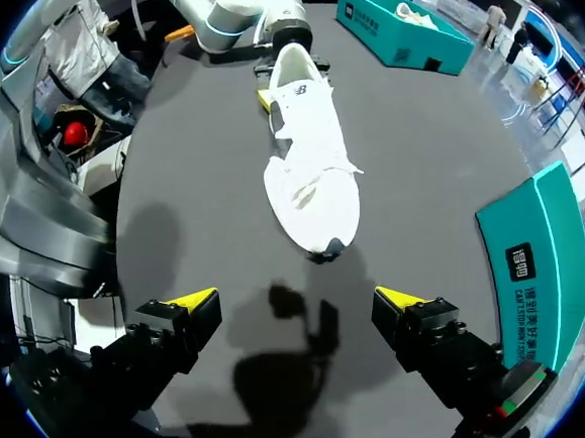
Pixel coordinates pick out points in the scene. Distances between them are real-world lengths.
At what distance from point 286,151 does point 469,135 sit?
416mm

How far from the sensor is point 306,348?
0.754ft

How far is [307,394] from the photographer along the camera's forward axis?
0.681 ft

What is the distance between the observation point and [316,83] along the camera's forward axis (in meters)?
0.233

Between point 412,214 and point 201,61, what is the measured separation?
0.621 m

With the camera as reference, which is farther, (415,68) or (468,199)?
(415,68)

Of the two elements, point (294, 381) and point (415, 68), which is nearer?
point (294, 381)

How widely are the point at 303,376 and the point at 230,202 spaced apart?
257 mm

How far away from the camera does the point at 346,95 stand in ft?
1.163

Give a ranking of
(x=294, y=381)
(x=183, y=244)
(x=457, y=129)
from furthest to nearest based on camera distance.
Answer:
(x=457, y=129)
(x=183, y=244)
(x=294, y=381)

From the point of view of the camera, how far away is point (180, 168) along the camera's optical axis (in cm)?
31.7

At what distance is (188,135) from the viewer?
0.339 metres

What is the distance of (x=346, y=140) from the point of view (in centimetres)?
31.9

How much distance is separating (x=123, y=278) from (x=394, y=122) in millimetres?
543

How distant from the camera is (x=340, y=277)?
0.842 feet

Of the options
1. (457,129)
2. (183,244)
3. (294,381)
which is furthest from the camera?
(457,129)

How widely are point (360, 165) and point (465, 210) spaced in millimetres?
203

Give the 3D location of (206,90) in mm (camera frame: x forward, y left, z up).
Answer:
(379, 188, 280)

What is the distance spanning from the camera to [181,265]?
0.267 metres

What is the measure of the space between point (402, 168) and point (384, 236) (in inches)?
4.74

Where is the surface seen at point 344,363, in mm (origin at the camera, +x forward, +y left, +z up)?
(220, -64, -183)

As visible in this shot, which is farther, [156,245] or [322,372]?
[156,245]

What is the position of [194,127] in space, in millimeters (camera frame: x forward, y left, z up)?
(344, 183, 170)
